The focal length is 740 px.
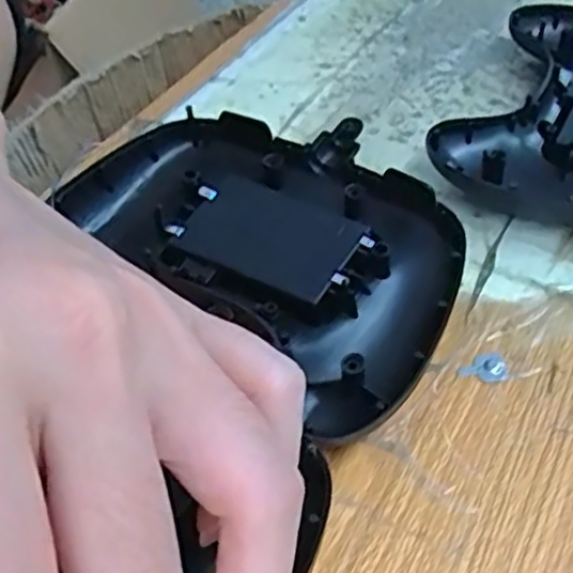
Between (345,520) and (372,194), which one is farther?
(372,194)

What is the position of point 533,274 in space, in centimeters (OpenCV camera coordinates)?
(8.0, -0.4, 23.4)

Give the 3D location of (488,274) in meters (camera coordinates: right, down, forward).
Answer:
(0.065, -0.004, 0.236)

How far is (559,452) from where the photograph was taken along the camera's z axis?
0.190 meters

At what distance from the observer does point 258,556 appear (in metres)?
0.125

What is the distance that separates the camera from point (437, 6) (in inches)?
14.02

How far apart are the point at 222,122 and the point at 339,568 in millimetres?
155

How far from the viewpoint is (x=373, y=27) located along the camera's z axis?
34.1 centimetres

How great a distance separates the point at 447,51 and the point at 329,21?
0.178 feet

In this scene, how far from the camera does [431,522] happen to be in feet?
0.587

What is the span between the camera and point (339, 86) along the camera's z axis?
311mm

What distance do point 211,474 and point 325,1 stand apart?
0.281 m

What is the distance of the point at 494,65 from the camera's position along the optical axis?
320mm

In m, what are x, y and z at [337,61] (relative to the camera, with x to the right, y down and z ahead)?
(0.023, -0.091, 0.324)

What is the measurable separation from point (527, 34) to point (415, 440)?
0.643ft

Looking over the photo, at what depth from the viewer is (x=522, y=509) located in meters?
0.179

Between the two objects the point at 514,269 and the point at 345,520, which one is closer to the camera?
the point at 345,520

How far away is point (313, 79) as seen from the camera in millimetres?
314

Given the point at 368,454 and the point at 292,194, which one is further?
the point at 292,194

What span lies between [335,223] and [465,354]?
0.059 metres

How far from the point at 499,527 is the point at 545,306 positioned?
3.09 inches
